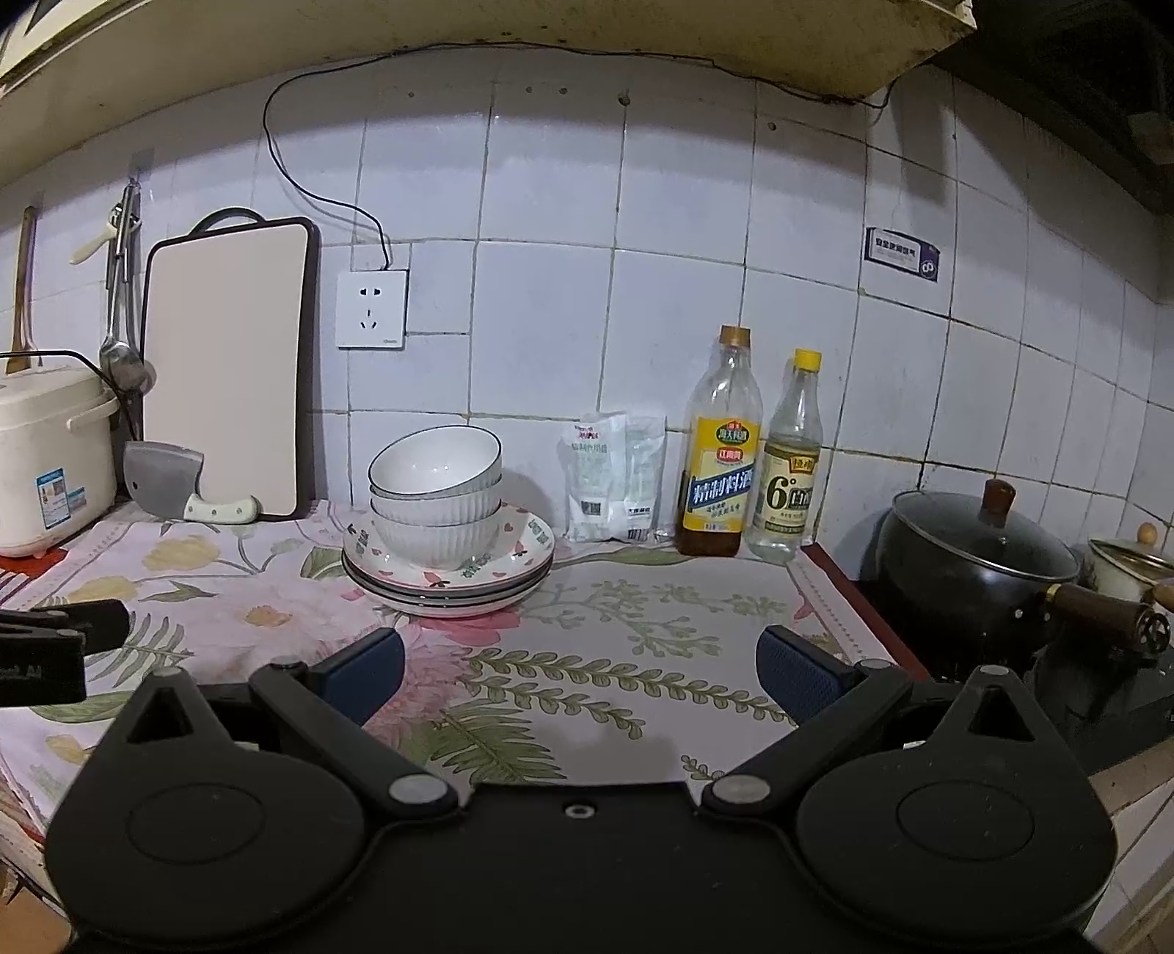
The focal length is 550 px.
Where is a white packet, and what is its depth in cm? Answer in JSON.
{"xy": [596, 442], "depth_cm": 61.1}
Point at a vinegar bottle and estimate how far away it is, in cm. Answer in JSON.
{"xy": [727, 402], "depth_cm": 57.4}
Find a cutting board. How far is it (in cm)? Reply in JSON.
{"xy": [230, 296], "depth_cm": 53.9}
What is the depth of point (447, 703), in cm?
36.4
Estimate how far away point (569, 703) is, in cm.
37.8
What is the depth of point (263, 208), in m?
0.52
